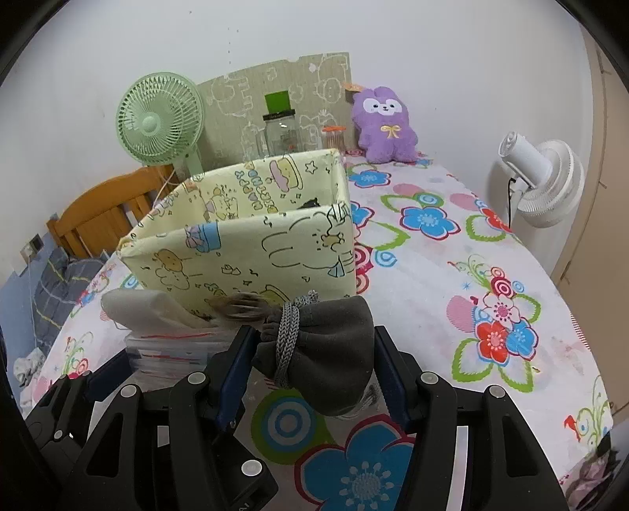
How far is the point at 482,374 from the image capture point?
0.434ft

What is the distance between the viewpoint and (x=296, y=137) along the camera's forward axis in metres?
0.464

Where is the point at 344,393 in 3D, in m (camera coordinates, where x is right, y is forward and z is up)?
(0.012, 0.085, -0.048)

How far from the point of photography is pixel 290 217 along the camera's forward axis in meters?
0.139

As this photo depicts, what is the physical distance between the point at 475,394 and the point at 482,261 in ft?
0.667

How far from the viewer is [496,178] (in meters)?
0.600

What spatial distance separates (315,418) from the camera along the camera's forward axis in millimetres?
137

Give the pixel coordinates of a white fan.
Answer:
(547, 181)

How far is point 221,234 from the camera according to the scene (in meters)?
0.146

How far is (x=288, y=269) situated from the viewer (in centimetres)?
16.3

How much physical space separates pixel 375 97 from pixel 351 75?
0.327ft

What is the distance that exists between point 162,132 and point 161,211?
28.7 centimetres

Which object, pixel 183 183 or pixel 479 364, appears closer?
pixel 479 364

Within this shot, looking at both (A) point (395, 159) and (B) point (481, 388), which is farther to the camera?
(A) point (395, 159)

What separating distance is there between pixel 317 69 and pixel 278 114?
205mm

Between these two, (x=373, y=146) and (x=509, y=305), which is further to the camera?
(x=373, y=146)

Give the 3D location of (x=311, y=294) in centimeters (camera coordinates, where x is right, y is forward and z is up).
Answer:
(0.0, 12.4, -1.3)

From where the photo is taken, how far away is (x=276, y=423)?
0.451 feet

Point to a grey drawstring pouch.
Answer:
[330, 350]
